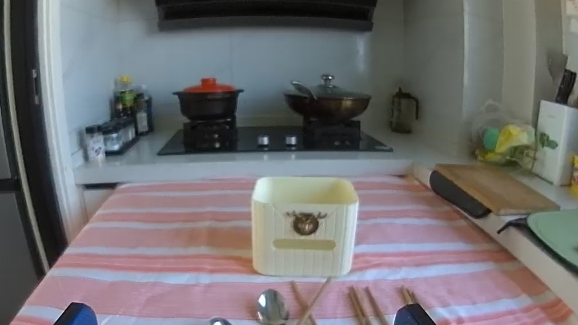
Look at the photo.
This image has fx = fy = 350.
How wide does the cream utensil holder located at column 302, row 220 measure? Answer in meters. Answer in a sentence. The breadth of the cream utensil holder located at column 302, row 220 is about 0.157 m.
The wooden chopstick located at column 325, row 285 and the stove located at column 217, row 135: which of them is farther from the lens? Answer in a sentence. Of the wooden chopstick located at column 325, row 285 and the stove located at column 217, row 135, the one sitting further away is the stove.
